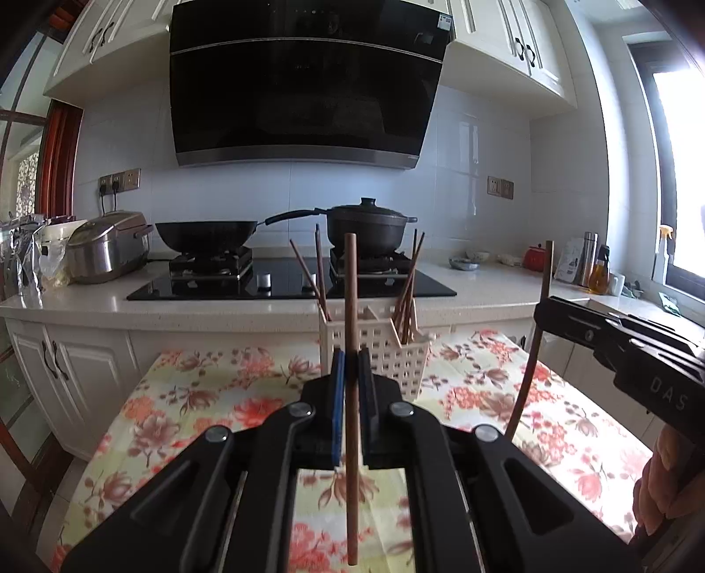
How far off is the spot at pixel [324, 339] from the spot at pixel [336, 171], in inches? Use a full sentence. The distance separating the spot at pixel [336, 171] and the spot at pixel [324, 339] is roughly 33 inches.
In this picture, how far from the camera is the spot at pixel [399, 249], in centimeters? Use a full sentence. Measured from the camera, the spot at pixel [399, 249] is 113 centimeters away.
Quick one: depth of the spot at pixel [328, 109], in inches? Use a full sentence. In this image, the depth of the spot at pixel [328, 109] is roughly 29 inches.
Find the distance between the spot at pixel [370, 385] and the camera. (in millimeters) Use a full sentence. In this image, the depth of the spot at pixel [370, 385] is roughly 94 millimeters.
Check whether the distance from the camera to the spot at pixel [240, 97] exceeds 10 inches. Yes.
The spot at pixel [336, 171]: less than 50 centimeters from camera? No.
